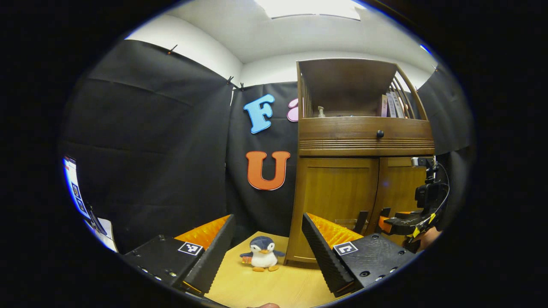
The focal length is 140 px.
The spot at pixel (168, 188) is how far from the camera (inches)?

around 20.9 in

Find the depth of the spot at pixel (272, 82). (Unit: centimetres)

around 103.2 cm

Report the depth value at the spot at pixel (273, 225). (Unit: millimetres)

around 835 mm

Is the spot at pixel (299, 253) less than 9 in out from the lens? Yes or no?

no

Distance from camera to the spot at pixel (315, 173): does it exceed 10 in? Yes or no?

yes

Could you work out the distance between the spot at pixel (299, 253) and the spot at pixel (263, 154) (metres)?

around 0.688 m

